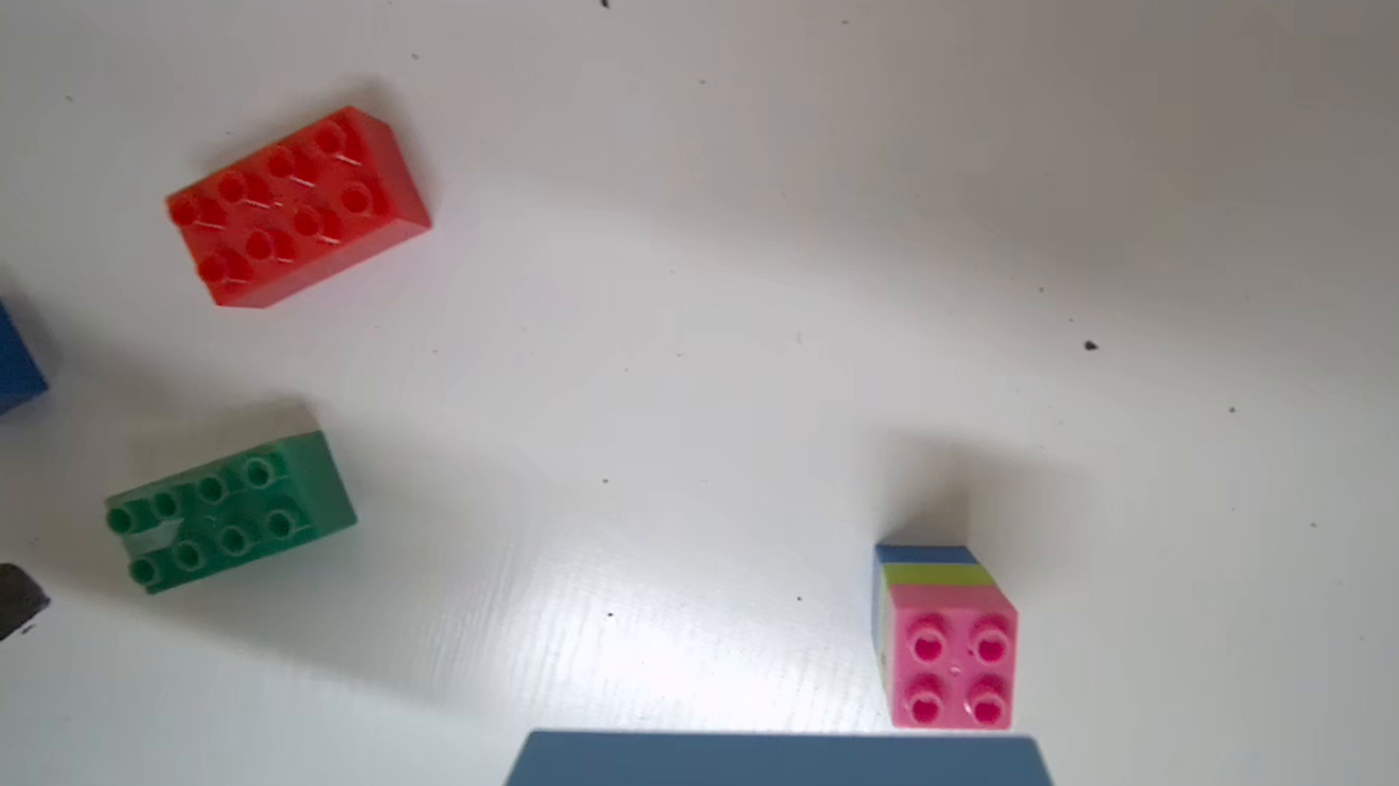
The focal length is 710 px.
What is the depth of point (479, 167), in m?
0.223
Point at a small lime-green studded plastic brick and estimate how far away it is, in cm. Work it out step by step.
Position in the image: (260, 500)
Endpoints: (125, 547), (338, 475)
Size in pixels = √((338 - 125)² + (547 - 475)²) = 225 px
True size ≈ 7.1 cm
Distance = focal length · true size / size in pixels = 710 · 7.1 / 225 = 22.4 cm
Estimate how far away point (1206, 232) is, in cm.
22.3
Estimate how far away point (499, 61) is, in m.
0.217
